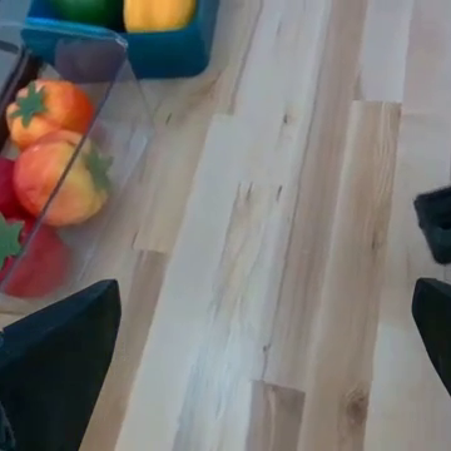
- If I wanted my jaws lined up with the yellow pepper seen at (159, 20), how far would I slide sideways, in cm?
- Left by 7.8 cm.
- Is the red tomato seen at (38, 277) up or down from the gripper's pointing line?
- Down.
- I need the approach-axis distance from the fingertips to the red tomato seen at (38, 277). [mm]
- ~192 mm.
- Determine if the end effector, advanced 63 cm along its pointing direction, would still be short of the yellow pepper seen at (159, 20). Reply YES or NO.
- NO.
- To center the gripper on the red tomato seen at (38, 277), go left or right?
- Left.
